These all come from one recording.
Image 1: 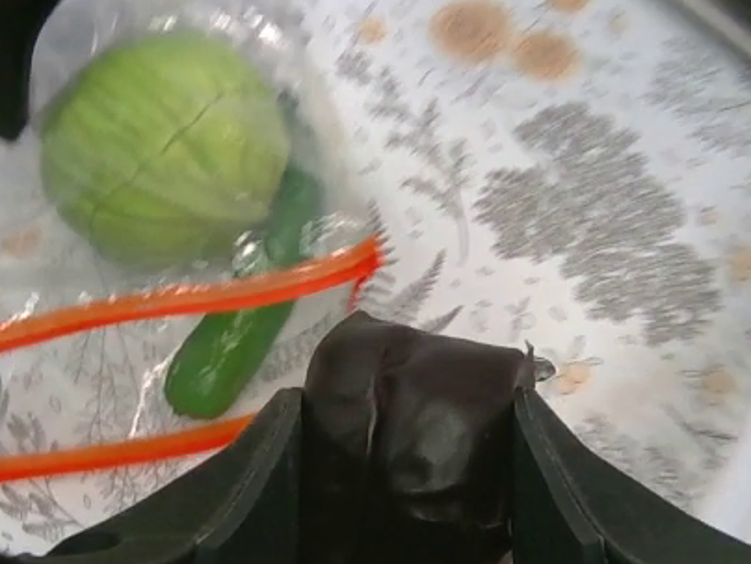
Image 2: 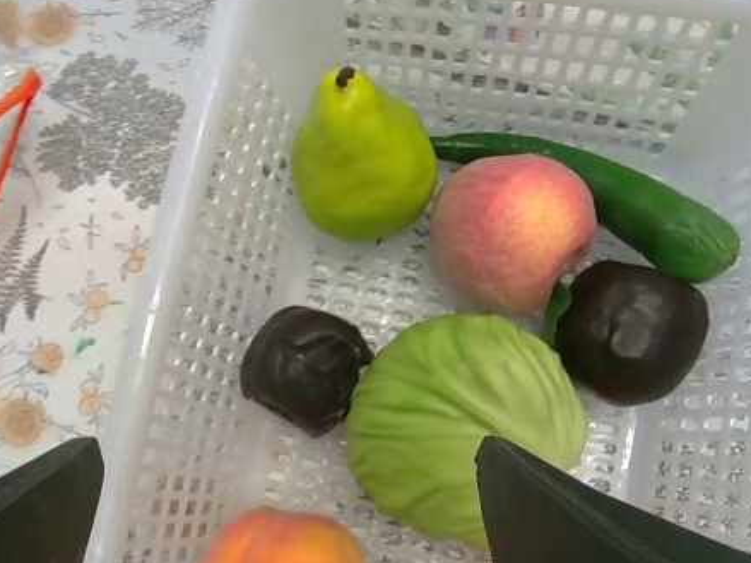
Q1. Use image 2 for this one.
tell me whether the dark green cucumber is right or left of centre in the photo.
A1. right

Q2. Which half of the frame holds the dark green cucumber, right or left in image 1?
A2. left

